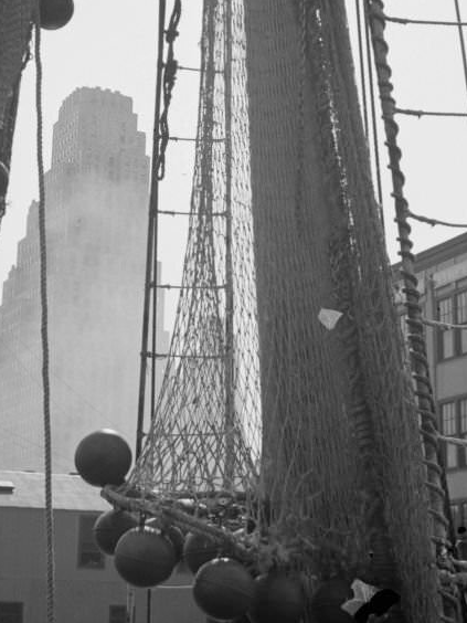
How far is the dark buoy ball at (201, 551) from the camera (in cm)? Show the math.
Opposite edges: (185, 567), (216, 543)
Actual size ≈ 14.6 cm
Size in the image = sqrt((216 - 185)^2 + (567 - 543)^2) = 39 px
Focal length ≈ 1290 px
Depth = focal length * actual size / size in the image = 1290 * 14.6 / 39 = 482.9 cm
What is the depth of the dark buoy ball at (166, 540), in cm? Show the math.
Opposite edges: (159, 518), (173, 569)
Actual size ≈ 18.2 cm
Size in the image = sqrt((173 - 159)^2 + (569 - 518)^2) = 53 px
Depth = focal length * actual size / size in the image = 1290 * 18.2 / 53 = 443.0 cm
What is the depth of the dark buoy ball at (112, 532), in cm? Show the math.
Opposite edges: (128, 513), (99, 549)
Actual size ≈ 19.3 cm
Size in the image = sqrt((128 - 99)^2 + (549 - 513)^2) = 46 px
Depth = focal length * actual size / size in the image = 1290 * 19.3 / 46 = 541.2 cm
